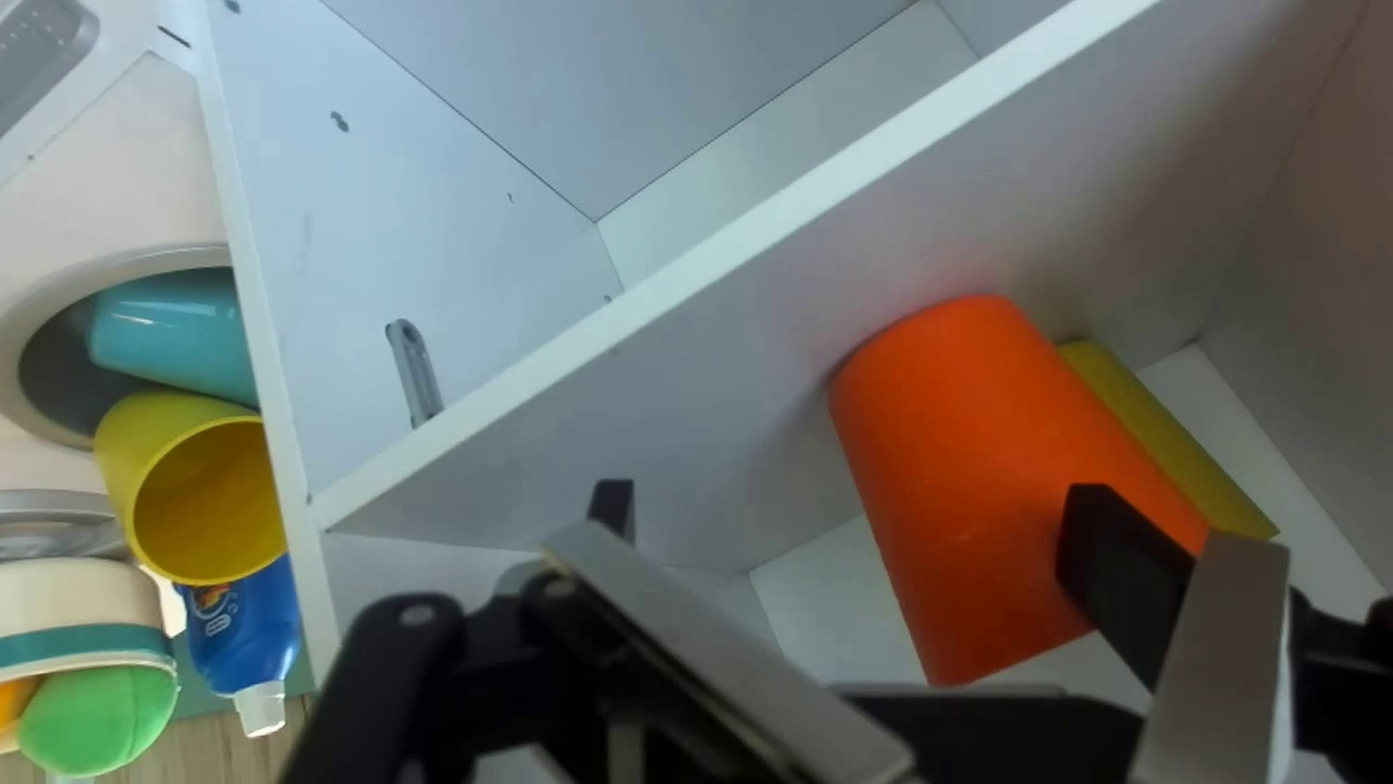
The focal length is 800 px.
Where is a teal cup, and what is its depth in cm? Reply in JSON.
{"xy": [167, 335], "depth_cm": 33.8}
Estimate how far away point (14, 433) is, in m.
0.349
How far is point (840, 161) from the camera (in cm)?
15.1
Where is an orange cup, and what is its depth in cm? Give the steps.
Location: (974, 423)
Opposite edges: (940, 305), (1081, 634)
Apparent size = √((1081 - 940)² + (634 - 305)²) = 358 px
Real size ≈ 8.4 cm
Depth = focal length · real size / apparent size = 800 · 8.4 / 358 = 18.8 cm
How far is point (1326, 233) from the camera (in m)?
0.215
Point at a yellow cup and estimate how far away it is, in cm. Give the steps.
Location: (171, 439)
Opposite edges: (169, 391), (207, 583)
Apparent size = √((207 - 169)² + (583 - 391)²) = 196 px
Real size ≈ 8.6 cm
Depth = focal length · real size / apparent size = 800 · 8.6 / 196 = 35.1 cm
